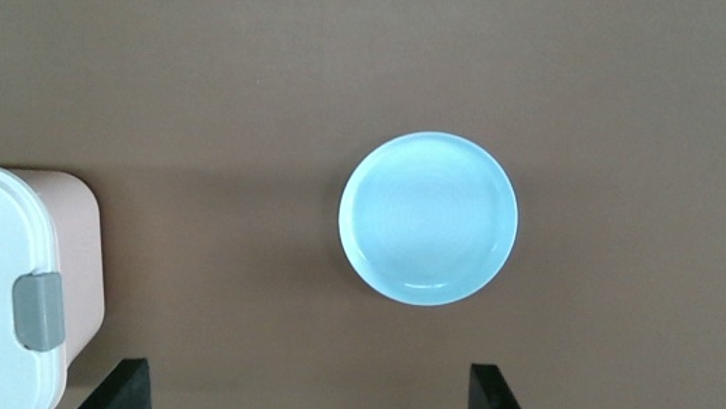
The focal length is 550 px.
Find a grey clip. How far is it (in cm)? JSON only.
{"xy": [40, 311], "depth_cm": 43.9}
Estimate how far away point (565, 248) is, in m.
0.583
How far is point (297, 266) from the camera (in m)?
0.595
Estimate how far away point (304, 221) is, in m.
0.587
